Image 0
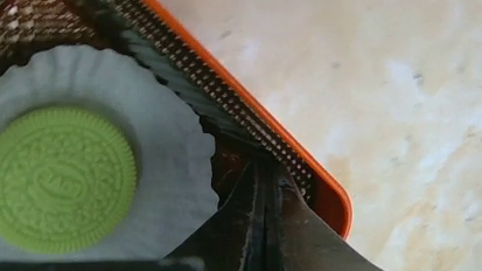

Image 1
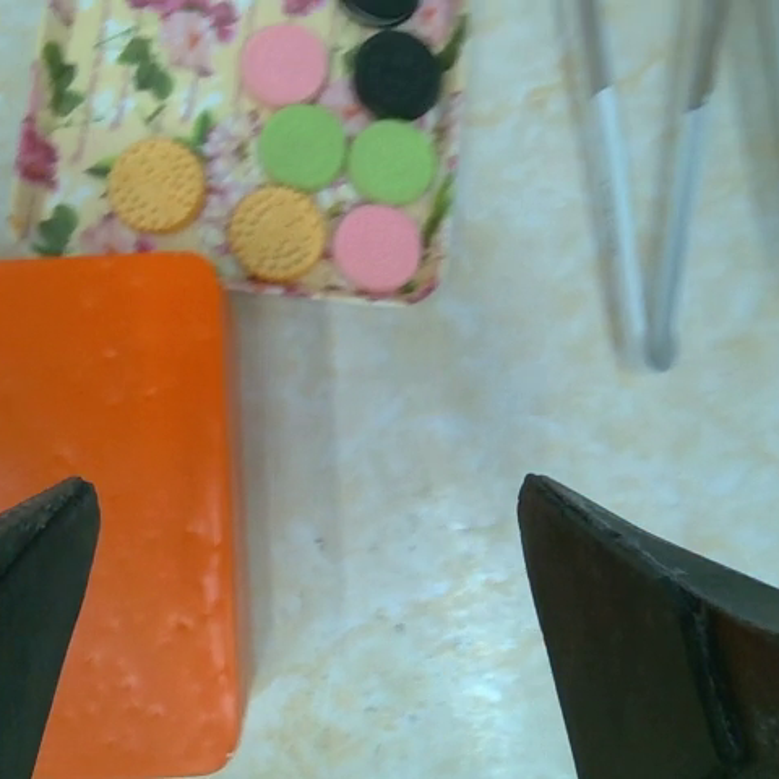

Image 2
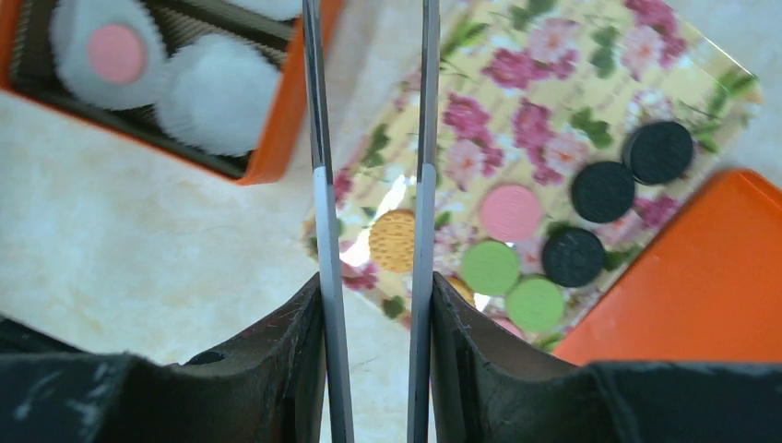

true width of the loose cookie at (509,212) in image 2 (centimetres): 4.5
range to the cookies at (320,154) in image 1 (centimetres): 35.3
